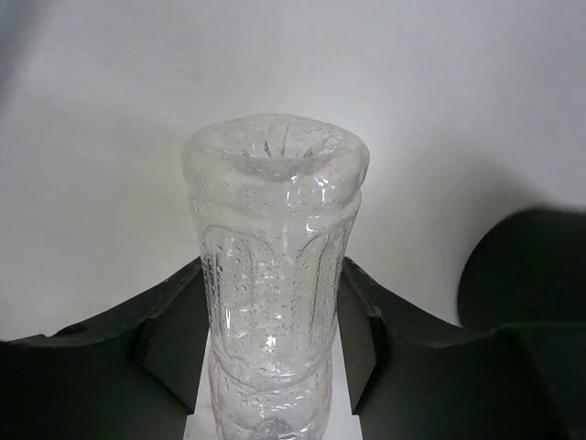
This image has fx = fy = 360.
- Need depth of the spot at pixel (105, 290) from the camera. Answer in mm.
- 307 mm, roughly.
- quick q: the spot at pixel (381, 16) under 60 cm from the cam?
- yes
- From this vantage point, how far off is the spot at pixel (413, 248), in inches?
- Looks like 14.7 in.
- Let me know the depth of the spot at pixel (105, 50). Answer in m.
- 0.281 m or so.
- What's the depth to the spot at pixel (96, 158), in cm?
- It's roughly 29.1 cm from the lens.
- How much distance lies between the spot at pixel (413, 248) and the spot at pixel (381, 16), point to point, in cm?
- 22.7 cm or so.
